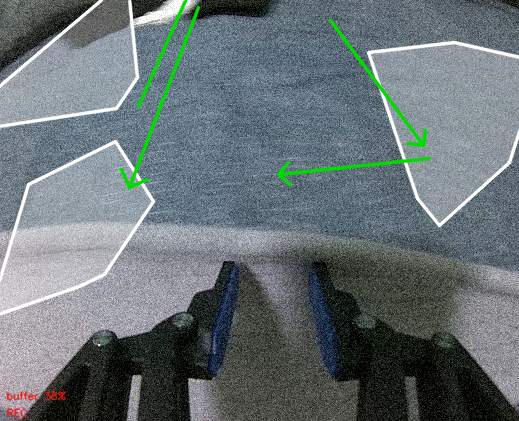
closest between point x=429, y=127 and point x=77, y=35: point x=429, y=127
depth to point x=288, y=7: 10.5 inches
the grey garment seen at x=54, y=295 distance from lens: 5.1 inches
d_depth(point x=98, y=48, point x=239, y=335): 6.6 inches
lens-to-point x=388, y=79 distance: 7.5 inches
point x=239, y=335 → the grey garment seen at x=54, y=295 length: 4.7 inches
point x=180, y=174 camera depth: 6.8 inches
